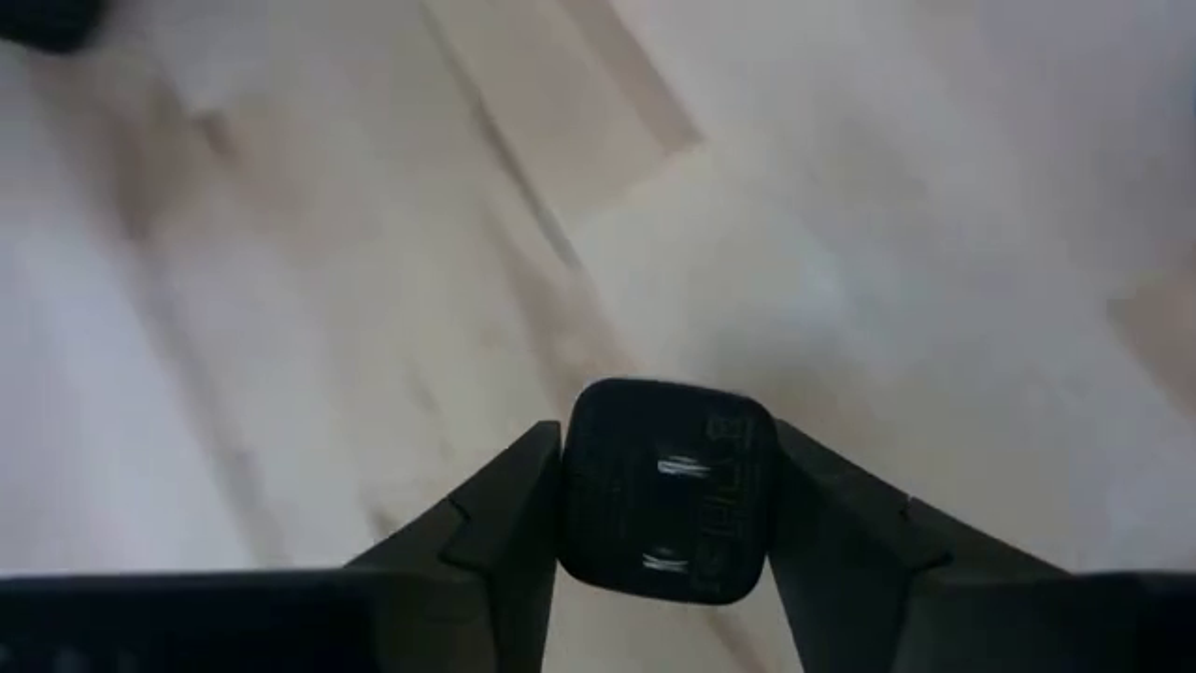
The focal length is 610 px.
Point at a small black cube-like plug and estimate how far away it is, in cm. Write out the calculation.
Location: (668, 490)
Edge pixels: (656, 600), (680, 384)
Span in the image = sqrt((680 - 656)**2 + (600 - 384)**2) = 217 px
Actual span ~ 3.3 cm
Depth = focal length * actual span / span in the image = 610 * 3.3 / 217 = 9.3 cm
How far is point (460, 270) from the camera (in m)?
0.174
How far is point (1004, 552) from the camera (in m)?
0.062
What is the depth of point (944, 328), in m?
0.136
